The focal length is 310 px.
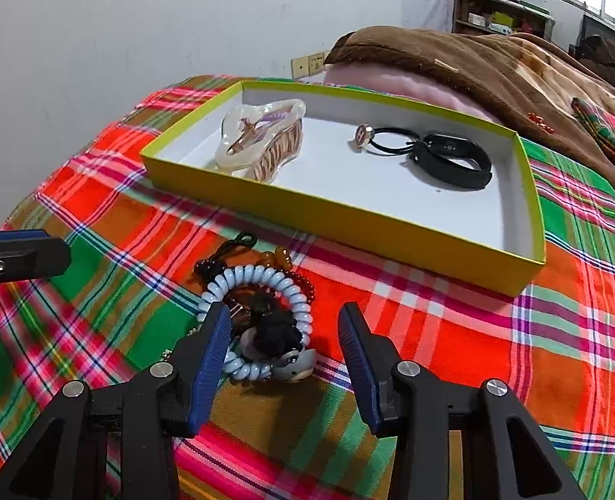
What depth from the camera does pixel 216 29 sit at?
764mm

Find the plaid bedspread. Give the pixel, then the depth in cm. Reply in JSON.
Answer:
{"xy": [433, 333], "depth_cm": 14.1}

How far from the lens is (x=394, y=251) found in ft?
0.538

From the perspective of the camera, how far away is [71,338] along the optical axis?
140 mm

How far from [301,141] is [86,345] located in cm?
21.1

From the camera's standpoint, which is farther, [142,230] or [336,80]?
[336,80]

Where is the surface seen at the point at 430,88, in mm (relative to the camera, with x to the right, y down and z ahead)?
(183, -228, 372)

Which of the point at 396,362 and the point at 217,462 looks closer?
the point at 396,362

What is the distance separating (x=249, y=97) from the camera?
11.53 inches

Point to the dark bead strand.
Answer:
(284,271)

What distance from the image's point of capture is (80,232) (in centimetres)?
19.3

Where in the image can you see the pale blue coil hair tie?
(234,293)

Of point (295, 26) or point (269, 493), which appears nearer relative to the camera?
point (269, 493)

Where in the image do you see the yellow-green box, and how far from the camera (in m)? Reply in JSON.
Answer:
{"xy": [334, 211], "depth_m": 0.160}

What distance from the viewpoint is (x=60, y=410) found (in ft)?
0.163

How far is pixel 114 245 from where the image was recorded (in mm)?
184

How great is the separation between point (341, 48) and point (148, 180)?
1.396ft

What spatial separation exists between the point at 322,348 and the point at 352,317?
0.130ft

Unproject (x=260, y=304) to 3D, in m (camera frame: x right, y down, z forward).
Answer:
(-0.020, 0.023, 0.129)

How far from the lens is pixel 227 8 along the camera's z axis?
0.738m

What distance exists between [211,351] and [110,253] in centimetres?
14.2
